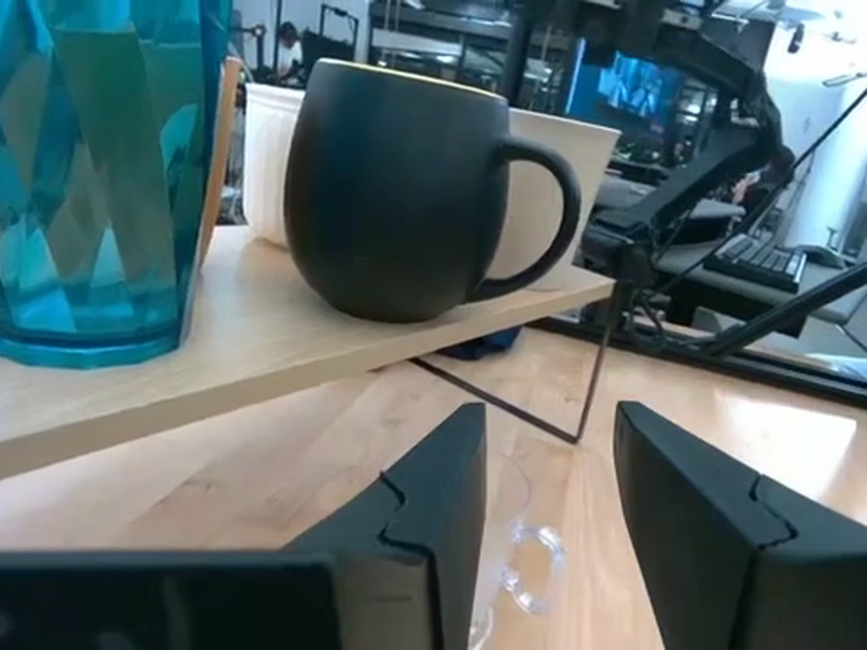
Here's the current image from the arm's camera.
Operator: How big is the gap between the gripper tips and the black mug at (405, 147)? A rough figure will do. Tell me briefly.
Robot: Distance is 16 cm.
Operator: How big is the gap between the gripper tips and the teal tumbler? A rough figure will do. Tell me briefly.
Robot: Distance is 17 cm.
Operator: How big is the gap between the gripper tips and the handle at (517, 150)? A rough figure will do. Tell me briefly.
Robot: Distance is 18 cm.
